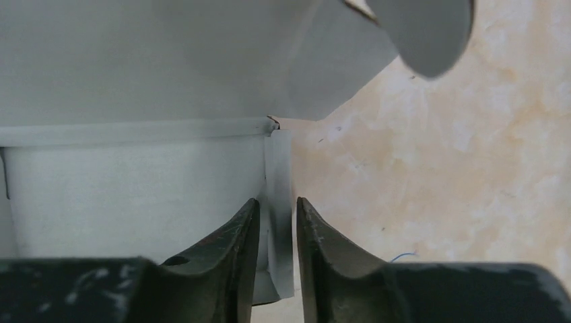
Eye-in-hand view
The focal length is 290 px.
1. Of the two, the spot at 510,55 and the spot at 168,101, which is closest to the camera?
the spot at 168,101
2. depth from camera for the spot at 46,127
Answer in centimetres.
approx. 12.9cm
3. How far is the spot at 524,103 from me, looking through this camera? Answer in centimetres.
approx. 18.8cm
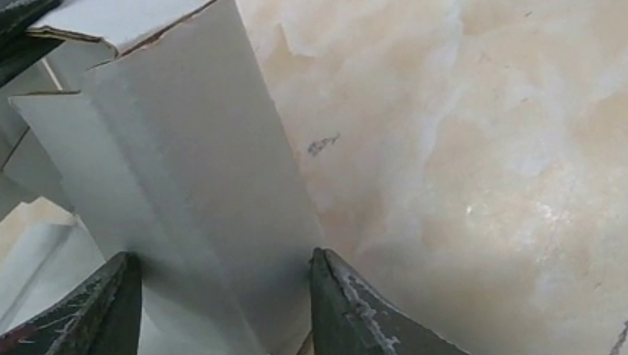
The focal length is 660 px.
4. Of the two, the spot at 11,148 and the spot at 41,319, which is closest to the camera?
the spot at 41,319
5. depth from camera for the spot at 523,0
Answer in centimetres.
approx. 16.7cm
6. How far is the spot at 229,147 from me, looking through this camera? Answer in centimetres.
approx. 13.1cm
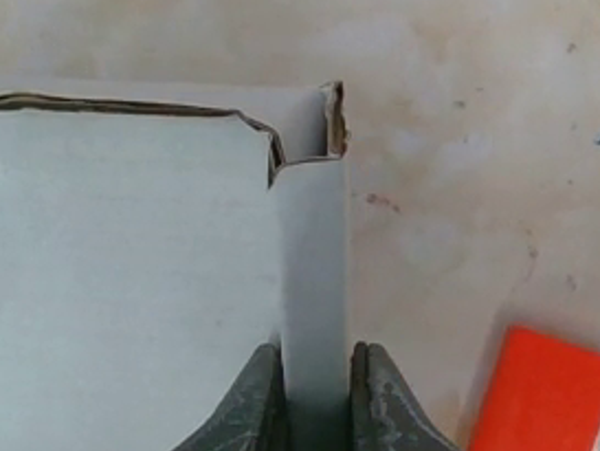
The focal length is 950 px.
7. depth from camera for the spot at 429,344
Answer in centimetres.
approx. 21.7cm
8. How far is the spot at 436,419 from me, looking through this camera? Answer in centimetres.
approx. 21.6cm
